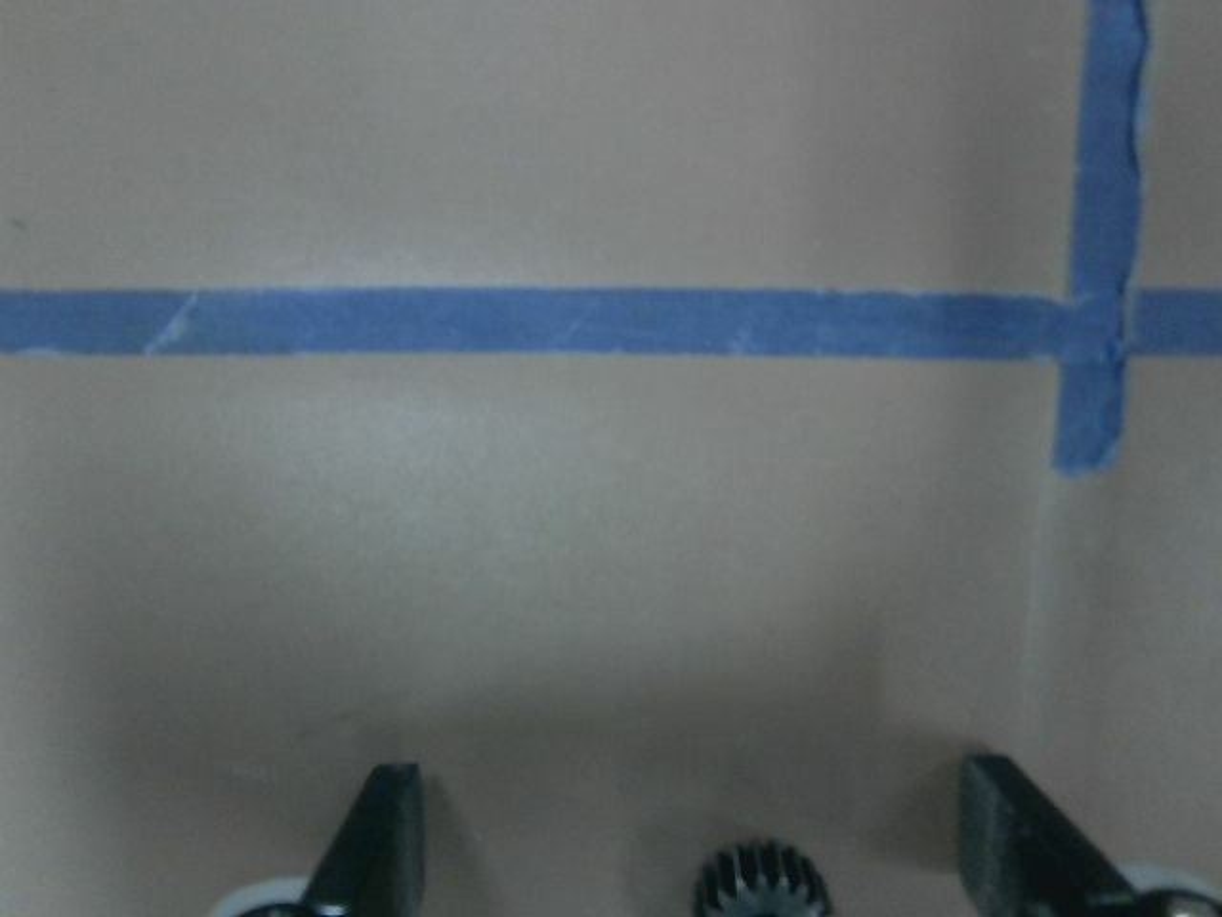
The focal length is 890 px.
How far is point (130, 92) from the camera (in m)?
0.13
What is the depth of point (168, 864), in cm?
14.9
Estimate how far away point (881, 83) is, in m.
0.13
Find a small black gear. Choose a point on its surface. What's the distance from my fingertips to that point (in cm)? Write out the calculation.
Where the fingertips would meet: at (684, 779), depth ≈ 16.0 cm
Small black gear: at (766, 877), depth ≈ 13.8 cm
Ahead = object depth - fingertip depth = 13.8 - 16.0 = -2.2 cm
Right of the fingertips ≈ 1.1 cm
Down from the fingertips ≈ 0.7 cm
Total distance = sqrt(ahead^2 + right^2 + down^2) = sqrt((-2.2)^2 + 1.1^2 + 0.7^2) = 2.6 cm
